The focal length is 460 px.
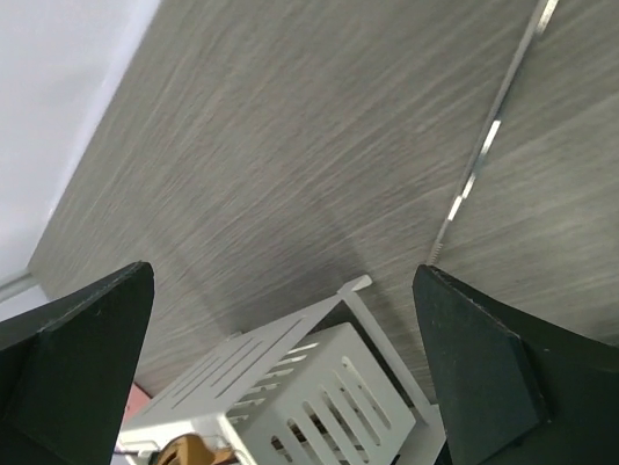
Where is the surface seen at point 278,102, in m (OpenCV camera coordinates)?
(-0.019, -0.080, 0.276)

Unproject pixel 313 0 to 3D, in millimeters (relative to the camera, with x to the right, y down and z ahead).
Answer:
(2, -122, 234)

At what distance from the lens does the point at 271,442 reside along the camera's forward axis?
0.723 ft

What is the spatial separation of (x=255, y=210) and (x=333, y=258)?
69 millimetres

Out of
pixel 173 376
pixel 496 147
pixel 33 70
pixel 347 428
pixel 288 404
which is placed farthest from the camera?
pixel 173 376

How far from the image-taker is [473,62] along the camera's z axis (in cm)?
20.2

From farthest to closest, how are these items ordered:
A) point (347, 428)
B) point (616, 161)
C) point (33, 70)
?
point (33, 70) → point (347, 428) → point (616, 161)

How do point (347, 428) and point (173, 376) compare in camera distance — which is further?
point (173, 376)

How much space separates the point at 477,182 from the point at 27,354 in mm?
203

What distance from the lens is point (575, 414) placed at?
6.9cm

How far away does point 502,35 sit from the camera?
0.19 m

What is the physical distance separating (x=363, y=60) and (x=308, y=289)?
0.542ft

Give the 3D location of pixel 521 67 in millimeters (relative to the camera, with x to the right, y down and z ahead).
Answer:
(89, -70, 193)

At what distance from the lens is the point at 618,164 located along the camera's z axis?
0.19 metres

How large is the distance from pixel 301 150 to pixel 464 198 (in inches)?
4.02

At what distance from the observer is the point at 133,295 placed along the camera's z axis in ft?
0.43

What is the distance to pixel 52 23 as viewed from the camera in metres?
0.28

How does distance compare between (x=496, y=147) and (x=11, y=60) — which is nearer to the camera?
(x=496, y=147)

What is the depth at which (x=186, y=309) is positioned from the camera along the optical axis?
454mm

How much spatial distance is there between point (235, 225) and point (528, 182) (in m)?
0.21

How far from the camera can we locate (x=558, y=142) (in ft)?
0.65

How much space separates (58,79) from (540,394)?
1.208 ft

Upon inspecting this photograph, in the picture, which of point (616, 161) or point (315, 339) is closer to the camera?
point (616, 161)
